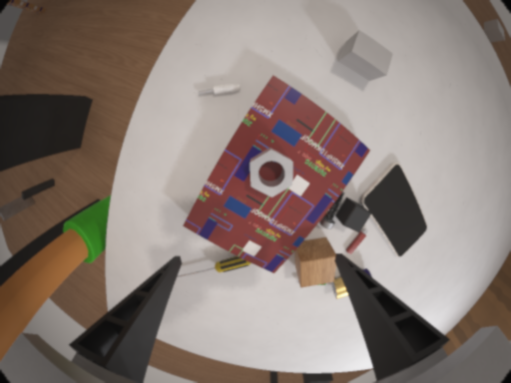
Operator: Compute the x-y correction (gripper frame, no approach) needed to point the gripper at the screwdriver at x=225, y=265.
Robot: Left: 4.2 cm and down: 9.9 cm.
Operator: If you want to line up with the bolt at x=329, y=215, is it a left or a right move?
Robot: Right.
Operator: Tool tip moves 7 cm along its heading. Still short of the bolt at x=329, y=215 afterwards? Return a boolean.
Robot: True
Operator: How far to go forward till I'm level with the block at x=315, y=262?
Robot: About 8.2 cm.
